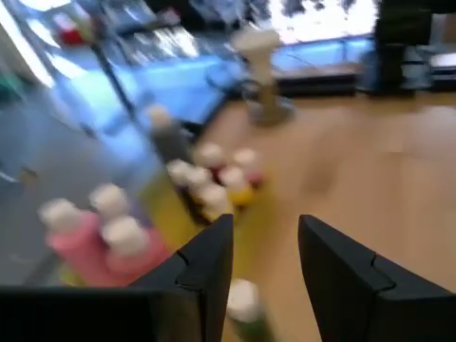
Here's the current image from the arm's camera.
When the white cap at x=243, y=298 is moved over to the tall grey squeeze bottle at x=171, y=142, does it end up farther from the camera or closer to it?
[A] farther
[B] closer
A

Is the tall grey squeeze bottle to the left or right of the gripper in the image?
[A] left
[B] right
A

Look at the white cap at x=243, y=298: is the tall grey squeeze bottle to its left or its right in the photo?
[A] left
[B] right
A

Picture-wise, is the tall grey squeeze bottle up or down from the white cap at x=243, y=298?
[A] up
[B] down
A

